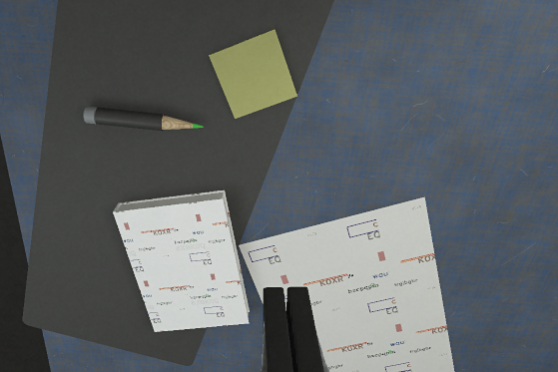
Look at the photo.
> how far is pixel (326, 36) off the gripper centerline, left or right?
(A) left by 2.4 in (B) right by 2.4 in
B
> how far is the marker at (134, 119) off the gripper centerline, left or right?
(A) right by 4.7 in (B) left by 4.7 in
B
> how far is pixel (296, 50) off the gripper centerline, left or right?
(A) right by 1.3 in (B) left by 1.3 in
A
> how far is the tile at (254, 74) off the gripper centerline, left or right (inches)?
Left by 0.2 in
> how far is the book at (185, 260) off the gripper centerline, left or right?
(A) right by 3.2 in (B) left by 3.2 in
B
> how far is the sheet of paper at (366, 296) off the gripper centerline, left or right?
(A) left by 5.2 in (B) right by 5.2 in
B
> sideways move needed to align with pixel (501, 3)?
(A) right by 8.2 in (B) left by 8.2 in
A
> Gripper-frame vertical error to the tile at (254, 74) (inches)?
Up by 0.7 in
